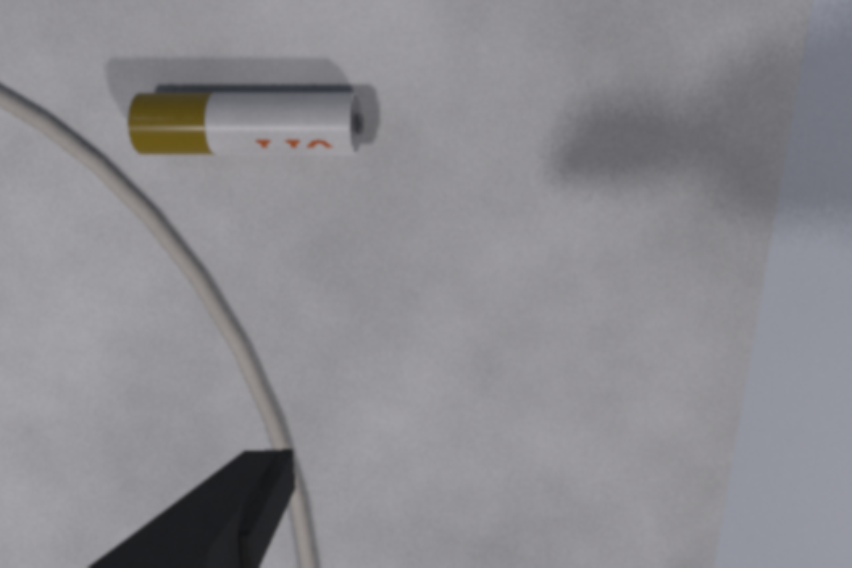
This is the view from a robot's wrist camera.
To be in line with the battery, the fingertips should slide 7 centimeters left.
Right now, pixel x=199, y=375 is 15 centimeters from the gripper tips.
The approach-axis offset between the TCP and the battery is 10 centimeters.
